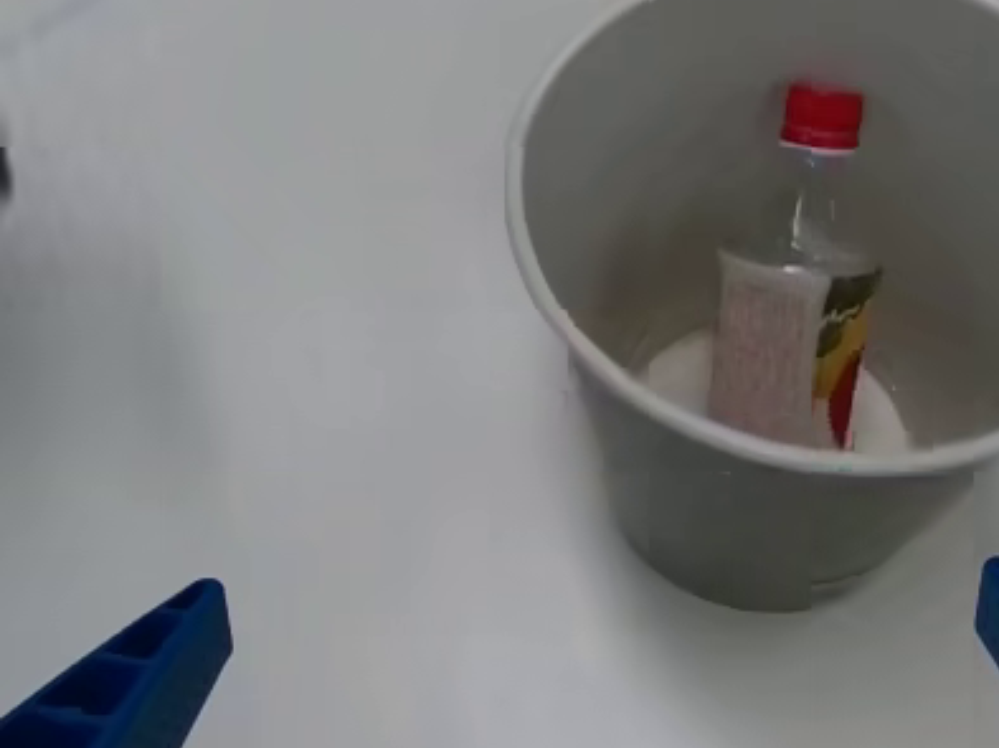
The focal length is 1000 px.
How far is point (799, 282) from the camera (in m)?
0.39
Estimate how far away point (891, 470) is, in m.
0.26
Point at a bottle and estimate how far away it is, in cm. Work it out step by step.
Location: (792, 318)
Edge pixels: (724, 251), (879, 277)
Apparent size = sqrt((879 - 724)**2 + (277 - 251)**2) = 157 px
True size ~ 6.3 cm
Distance from the camera = focal length * true size / apparent size = 1000 * 6.3 / 157 = 40.1 cm
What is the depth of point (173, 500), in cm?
50.0
